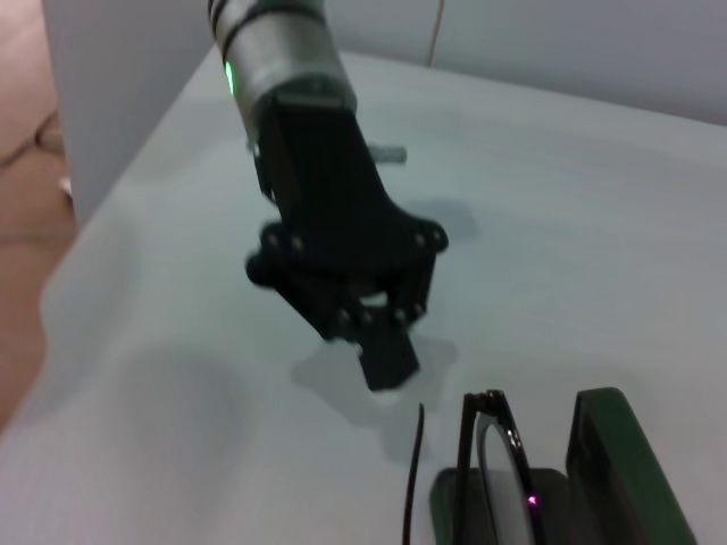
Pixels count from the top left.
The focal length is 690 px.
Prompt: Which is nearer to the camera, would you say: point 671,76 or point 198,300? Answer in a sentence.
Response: In the comparison between point 671,76 and point 198,300, the closer to the camera is point 198,300.

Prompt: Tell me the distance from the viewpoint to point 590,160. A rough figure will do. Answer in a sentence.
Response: In this image, the depth of point 590,160 is roughly 61 centimetres.

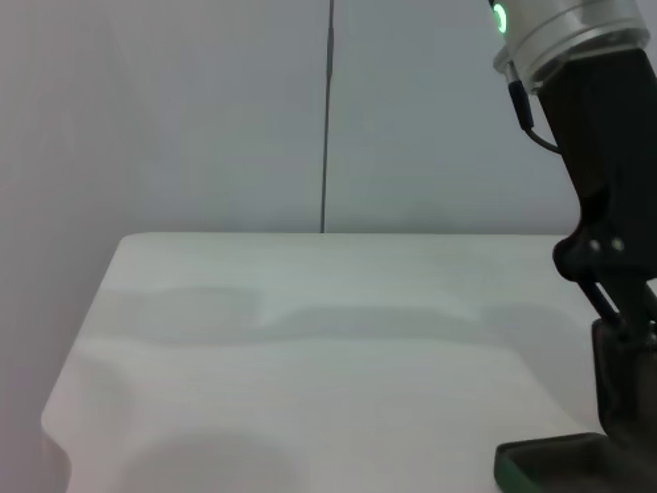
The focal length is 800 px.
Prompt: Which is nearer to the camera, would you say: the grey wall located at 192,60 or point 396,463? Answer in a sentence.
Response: In the comparison between the grey wall located at 192,60 and point 396,463, the closer to the camera is point 396,463.

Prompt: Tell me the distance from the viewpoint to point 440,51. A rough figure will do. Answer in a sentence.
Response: In this image, the depth of point 440,51 is roughly 78 centimetres.

